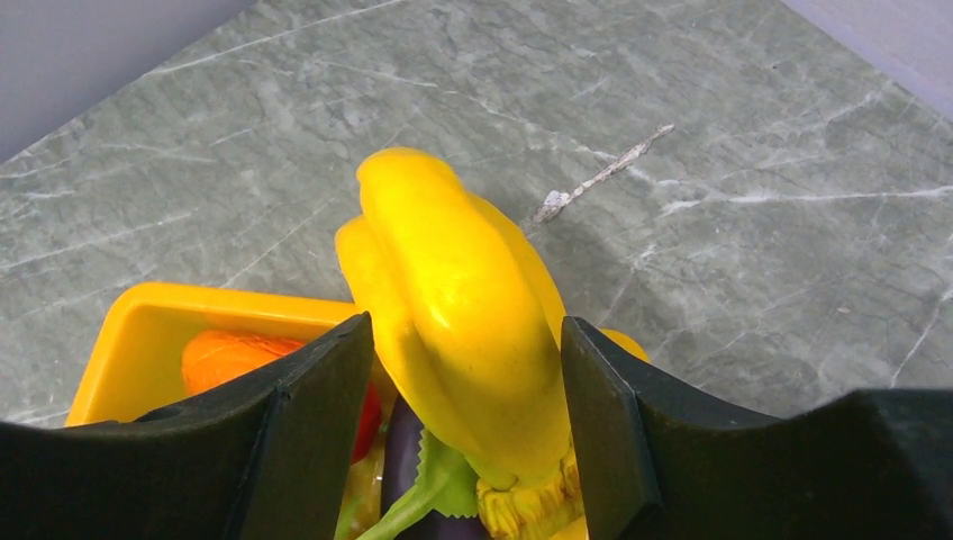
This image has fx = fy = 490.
How far across, left or right, is the dark eggplant from the jaws? (in m) Answer in JSON. Use signs: + is left.
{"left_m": 0.029}
